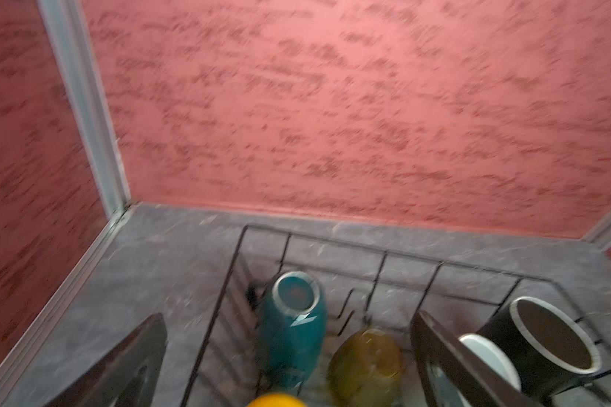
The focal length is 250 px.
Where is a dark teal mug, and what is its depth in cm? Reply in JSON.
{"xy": [289, 307], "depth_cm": 24.6}
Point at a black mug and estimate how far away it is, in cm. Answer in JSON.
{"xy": [550, 349], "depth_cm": 28.2}
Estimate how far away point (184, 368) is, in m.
0.311
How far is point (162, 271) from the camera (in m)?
0.413
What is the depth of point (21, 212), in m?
0.342
